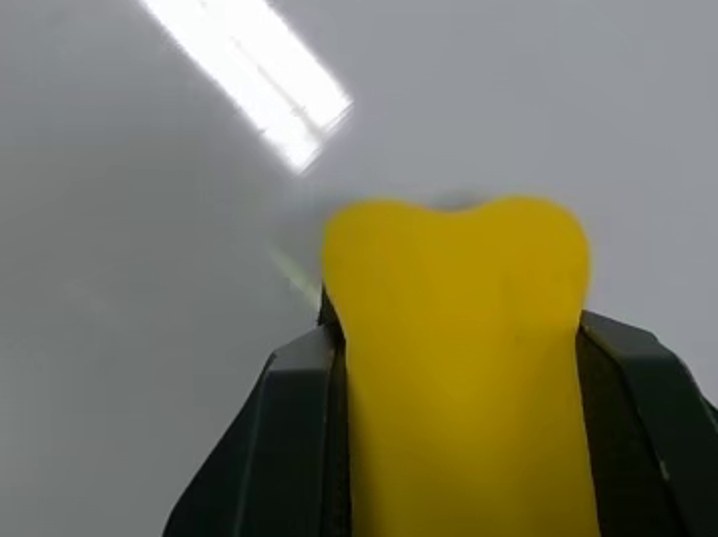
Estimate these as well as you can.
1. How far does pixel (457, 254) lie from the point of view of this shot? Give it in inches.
3.8 in
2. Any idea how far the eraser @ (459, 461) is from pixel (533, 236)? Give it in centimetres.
3.0 cm
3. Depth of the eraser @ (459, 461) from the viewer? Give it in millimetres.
84 mm
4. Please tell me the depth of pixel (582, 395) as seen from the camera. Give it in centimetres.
8.9 cm
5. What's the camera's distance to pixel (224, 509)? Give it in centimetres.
6.6 cm
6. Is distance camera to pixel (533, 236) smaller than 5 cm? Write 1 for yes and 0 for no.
0
